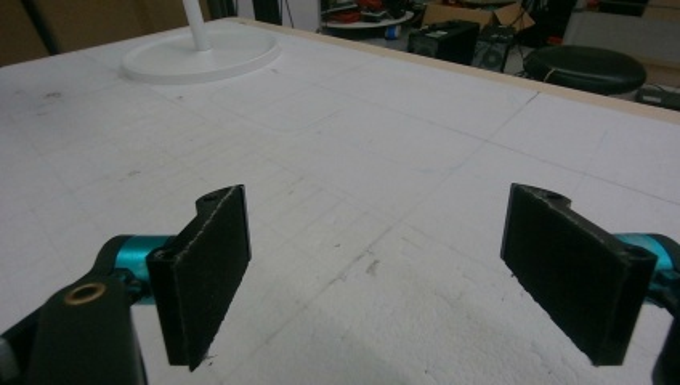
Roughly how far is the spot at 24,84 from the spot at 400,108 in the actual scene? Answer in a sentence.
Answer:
A string stretched from the spot at 24,84 to the spot at 400,108 would measure 46.4 centimeters.
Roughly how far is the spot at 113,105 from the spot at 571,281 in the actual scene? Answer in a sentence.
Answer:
A string stretched from the spot at 113,105 to the spot at 571,281 would measure 43.2 centimeters.
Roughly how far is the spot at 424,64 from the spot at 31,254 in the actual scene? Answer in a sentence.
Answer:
A string stretched from the spot at 424,64 to the spot at 31,254 would measure 41.7 centimeters.
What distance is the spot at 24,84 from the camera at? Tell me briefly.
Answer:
The spot at 24,84 is at a depth of 43.2 centimeters.
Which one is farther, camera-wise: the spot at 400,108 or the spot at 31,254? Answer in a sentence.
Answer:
Between the spot at 31,254 and the spot at 400,108, the one that lies farther from the camera is the spot at 400,108.
